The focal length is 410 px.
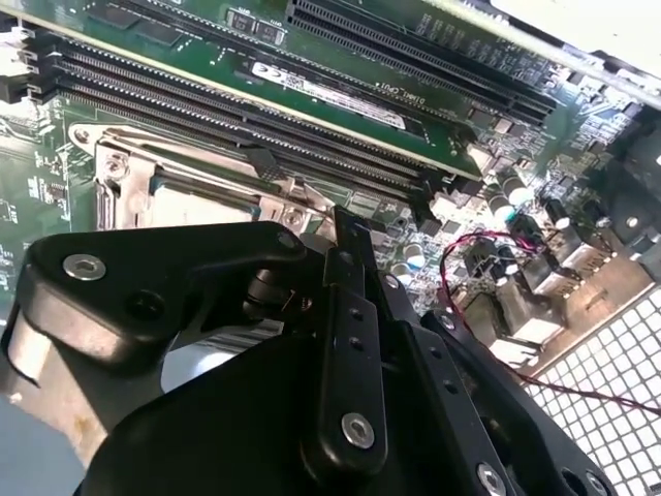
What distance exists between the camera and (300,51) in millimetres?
128

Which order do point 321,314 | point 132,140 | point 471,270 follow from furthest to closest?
point 471,270
point 132,140
point 321,314

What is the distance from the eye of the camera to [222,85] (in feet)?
0.341

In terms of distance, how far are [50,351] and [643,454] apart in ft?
0.585

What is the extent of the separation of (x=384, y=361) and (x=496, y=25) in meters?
0.069

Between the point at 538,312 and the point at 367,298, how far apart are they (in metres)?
0.104

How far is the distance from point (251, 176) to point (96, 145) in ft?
0.181

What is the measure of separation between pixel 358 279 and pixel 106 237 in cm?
6.1

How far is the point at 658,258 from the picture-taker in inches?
5.86

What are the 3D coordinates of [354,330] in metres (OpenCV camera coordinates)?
(0.005, 0.017, 0.084)

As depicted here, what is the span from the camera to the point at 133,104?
5.31 inches

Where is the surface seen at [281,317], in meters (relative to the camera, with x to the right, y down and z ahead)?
(-0.013, 0.018, 0.106)

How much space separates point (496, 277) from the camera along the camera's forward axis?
183 mm

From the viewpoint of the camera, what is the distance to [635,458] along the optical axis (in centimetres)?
14.1

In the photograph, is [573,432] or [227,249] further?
[573,432]

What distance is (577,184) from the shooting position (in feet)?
0.531

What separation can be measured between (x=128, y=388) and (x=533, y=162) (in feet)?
0.499

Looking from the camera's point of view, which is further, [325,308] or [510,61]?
[510,61]

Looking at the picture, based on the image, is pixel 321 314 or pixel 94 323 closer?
pixel 94 323

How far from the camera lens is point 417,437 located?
0.072 m

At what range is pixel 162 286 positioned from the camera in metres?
0.075

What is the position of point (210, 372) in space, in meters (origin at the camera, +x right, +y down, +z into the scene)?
(-0.021, 0.022, 0.070)

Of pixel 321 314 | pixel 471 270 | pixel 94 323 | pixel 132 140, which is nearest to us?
pixel 94 323
